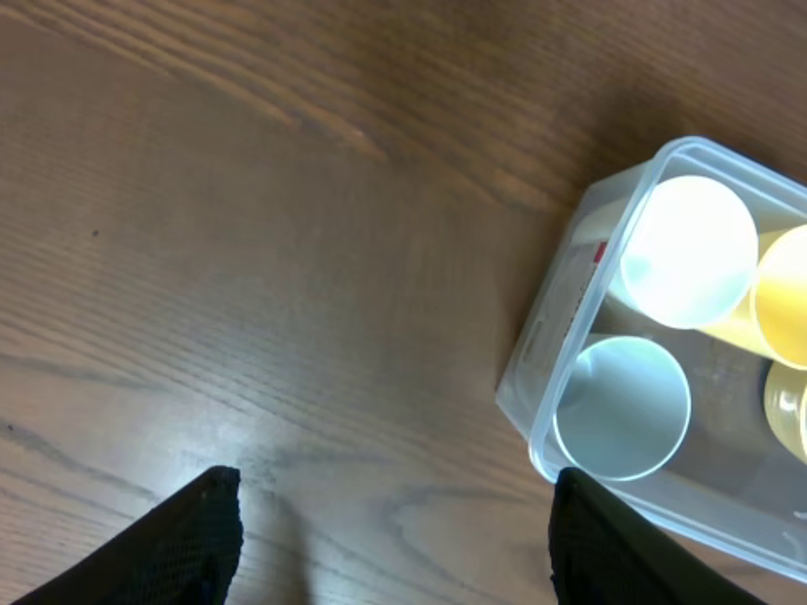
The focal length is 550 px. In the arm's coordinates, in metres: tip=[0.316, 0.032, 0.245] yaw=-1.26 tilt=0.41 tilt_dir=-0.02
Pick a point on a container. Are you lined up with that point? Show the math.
Container: pixel (732, 494)
Spot straight below the gripper: (329, 327)
Gap right in the picture ≈ 0.293 m
Gap up in the picture ≈ -0.125 m
Picture right, in the arm's axes = (cos(yaw), sin(yaw)) = (cos(-1.26), sin(-1.26)) = (0.306, -0.952)
Picture up, in the arm's axes = (-sin(yaw), cos(yaw)) = (0.952, 0.306)
Move = gap right × picture right + gap up × picture up = 0.293 × (0.306, -0.952) + (-0.125) × (0.952, 0.306) = (-0.029, -0.317) m
Target = tip + move = (0.316, 0.032) + (-0.029, -0.317) = (0.287, -0.285) m
Length of the move = √((-0.029)² + (-0.317)²) = 0.318 m
Lined up (within 0.02 m)? 0.318 ≥ 0.02, so no
